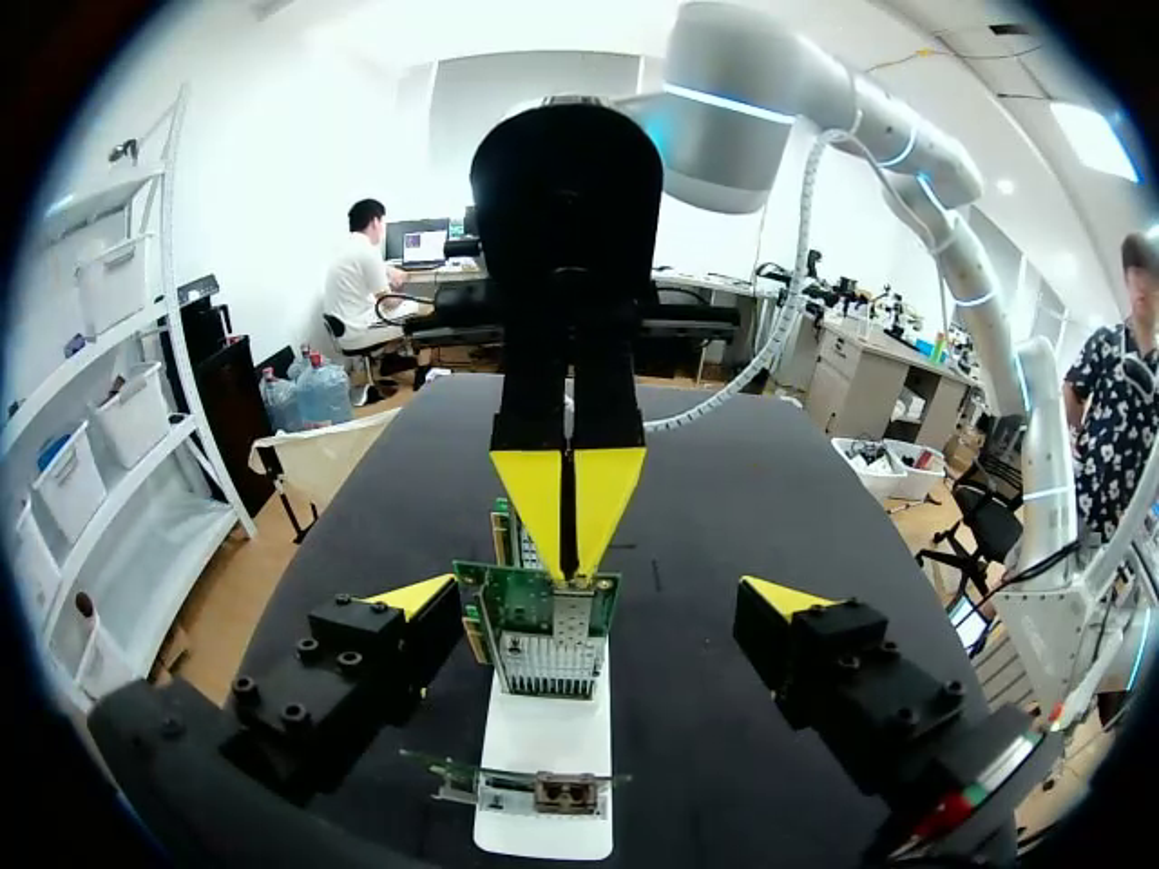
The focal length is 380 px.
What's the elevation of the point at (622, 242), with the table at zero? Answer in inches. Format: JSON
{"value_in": 10.3}

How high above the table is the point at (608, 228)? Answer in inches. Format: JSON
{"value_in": 10.5}

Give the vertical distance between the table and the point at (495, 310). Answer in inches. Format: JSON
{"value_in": 9.1}

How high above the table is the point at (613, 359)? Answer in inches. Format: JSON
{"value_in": 8.6}

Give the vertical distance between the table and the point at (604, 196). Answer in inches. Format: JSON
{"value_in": 11.0}

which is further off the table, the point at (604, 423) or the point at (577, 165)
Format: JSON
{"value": "point at (577, 165)"}

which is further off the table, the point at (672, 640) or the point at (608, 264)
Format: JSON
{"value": "point at (608, 264)"}

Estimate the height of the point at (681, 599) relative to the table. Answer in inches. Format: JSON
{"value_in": 0.0}

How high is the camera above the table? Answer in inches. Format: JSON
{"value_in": 10.5}

